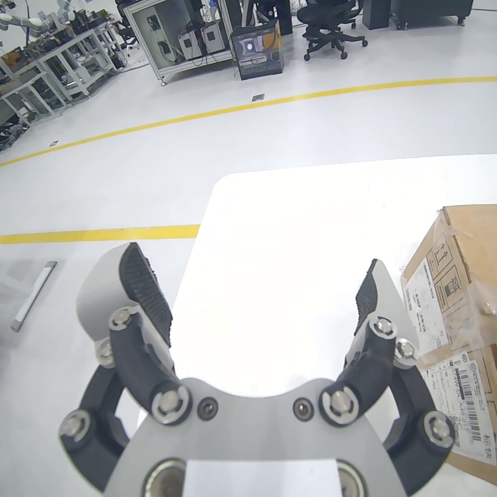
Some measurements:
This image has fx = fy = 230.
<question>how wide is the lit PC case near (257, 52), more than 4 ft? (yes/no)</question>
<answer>No.</answer>
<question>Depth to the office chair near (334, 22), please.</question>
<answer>Looks like 7.3 ft.</answer>
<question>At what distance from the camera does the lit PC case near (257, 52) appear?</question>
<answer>Close to 7.4 ft.</answer>
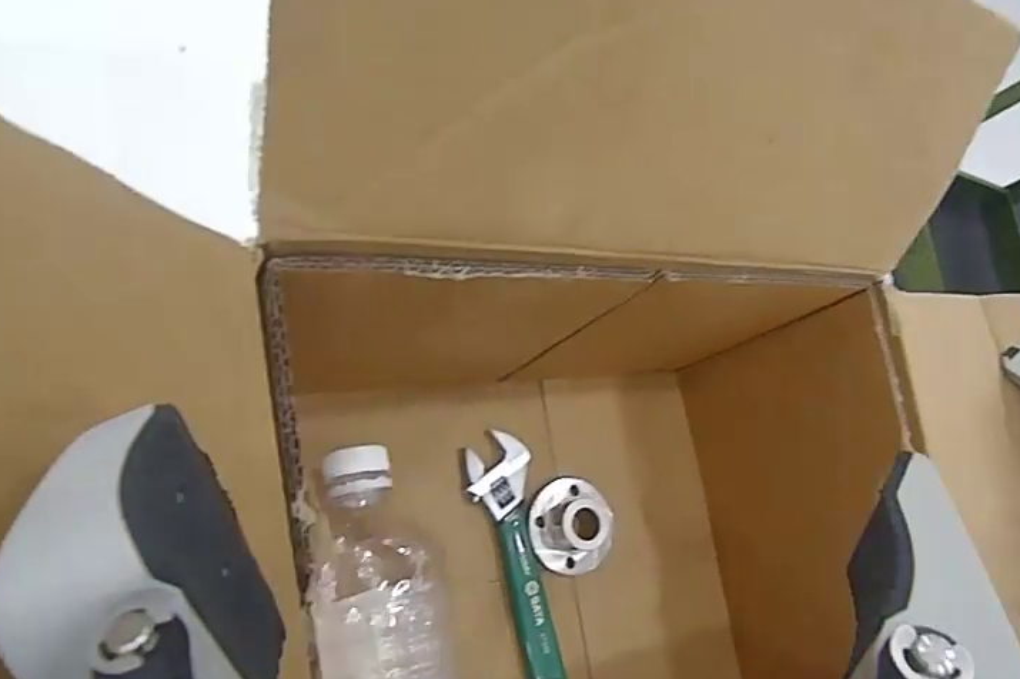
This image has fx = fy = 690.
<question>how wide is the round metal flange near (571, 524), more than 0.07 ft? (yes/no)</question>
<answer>Yes.</answer>
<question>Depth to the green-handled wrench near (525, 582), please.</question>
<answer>Looks like 1.2 ft.</answer>
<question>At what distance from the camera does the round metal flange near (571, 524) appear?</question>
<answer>Close to 1.3 ft.</answer>
